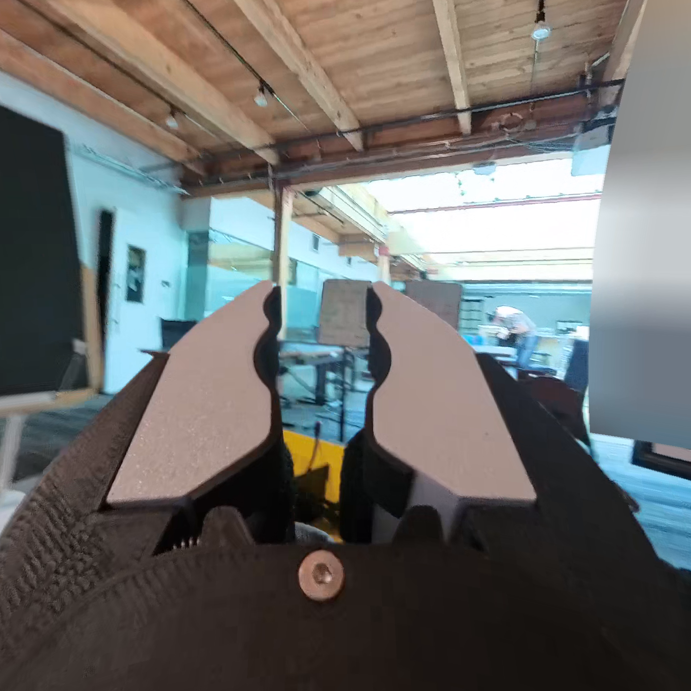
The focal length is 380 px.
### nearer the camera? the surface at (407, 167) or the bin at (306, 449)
bin at (306, 449)

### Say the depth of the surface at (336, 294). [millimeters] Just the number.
1818

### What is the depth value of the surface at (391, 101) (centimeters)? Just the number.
391.5

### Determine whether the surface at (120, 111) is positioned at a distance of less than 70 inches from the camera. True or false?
False.

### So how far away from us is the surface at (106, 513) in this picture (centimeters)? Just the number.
6.1

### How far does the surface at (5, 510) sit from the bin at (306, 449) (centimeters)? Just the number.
41.6

